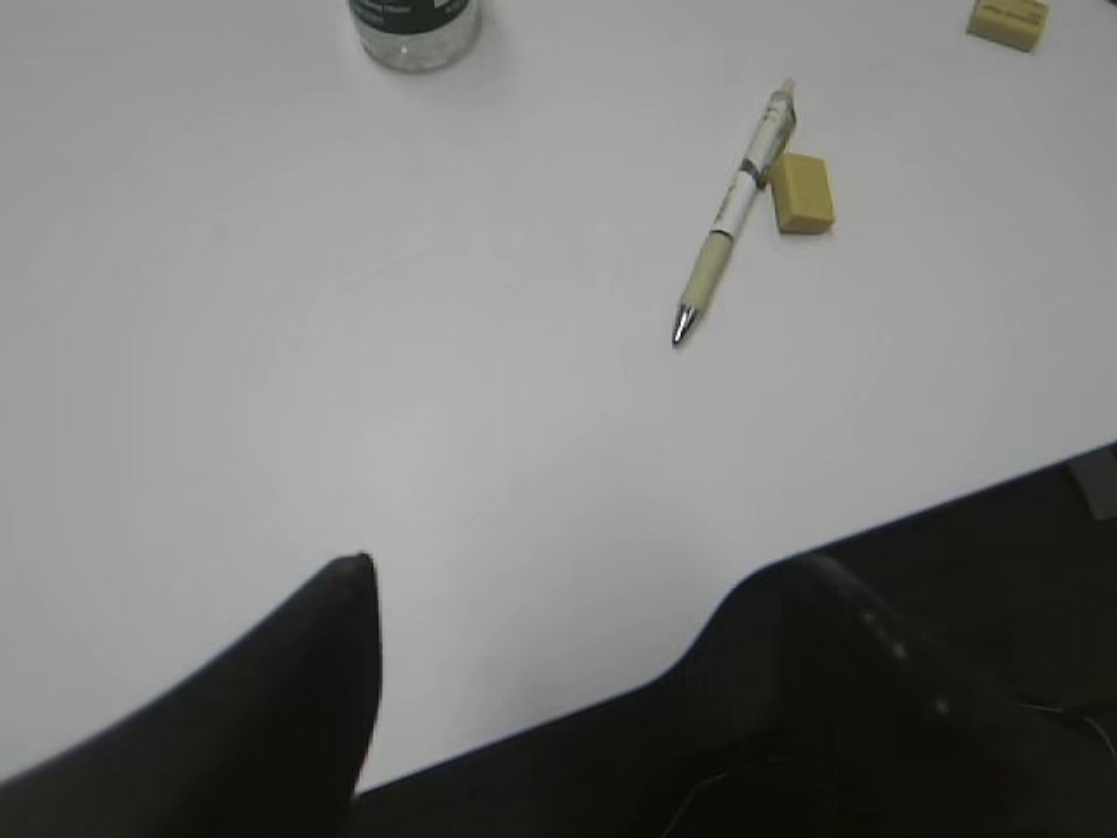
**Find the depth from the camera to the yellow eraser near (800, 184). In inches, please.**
14.5

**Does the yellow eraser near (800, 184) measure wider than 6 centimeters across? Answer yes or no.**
No

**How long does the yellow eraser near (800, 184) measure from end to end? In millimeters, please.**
35

